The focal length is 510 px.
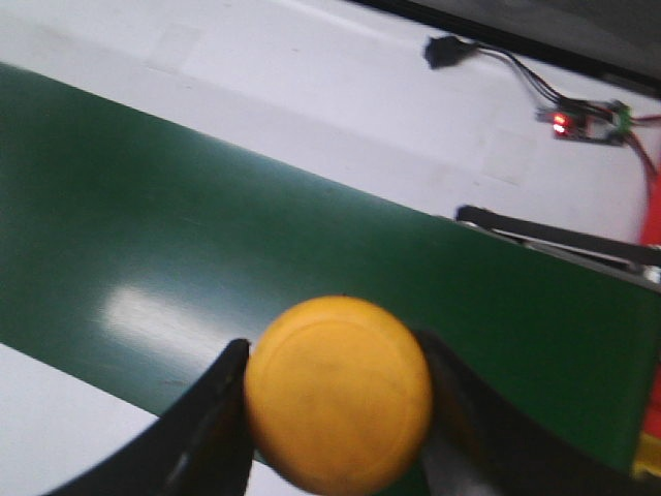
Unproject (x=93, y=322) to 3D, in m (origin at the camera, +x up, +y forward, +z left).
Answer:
(-0.045, 0.264, 0.120)

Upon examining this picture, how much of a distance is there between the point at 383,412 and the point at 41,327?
0.23m

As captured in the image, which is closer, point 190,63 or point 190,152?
point 190,152

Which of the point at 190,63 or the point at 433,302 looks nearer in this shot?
the point at 433,302

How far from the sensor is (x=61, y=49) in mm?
413

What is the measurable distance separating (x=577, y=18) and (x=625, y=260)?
0.592 ft

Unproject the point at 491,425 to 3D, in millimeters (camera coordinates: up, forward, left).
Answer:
(-28, 75, -24)

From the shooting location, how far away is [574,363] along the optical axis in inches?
9.66

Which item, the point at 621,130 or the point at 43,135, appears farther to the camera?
the point at 621,130

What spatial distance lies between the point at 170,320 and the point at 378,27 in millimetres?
282

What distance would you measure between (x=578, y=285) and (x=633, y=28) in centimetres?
18.9

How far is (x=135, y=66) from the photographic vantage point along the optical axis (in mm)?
404

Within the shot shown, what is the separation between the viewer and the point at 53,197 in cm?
29.0

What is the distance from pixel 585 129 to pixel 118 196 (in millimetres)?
311

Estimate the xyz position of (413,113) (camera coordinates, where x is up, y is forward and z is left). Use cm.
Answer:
(9.1, 37.8, -6.4)

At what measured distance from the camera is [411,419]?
3.67 inches

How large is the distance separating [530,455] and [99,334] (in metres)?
0.24

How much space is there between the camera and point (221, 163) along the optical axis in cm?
29.1

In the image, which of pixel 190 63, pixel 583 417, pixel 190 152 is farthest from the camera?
pixel 190 63

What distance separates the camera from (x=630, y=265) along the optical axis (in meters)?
0.26

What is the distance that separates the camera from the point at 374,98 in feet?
1.26

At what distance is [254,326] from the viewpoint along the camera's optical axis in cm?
25.9

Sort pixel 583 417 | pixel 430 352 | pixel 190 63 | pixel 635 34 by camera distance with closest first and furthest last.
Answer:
pixel 430 352 → pixel 583 417 → pixel 635 34 → pixel 190 63
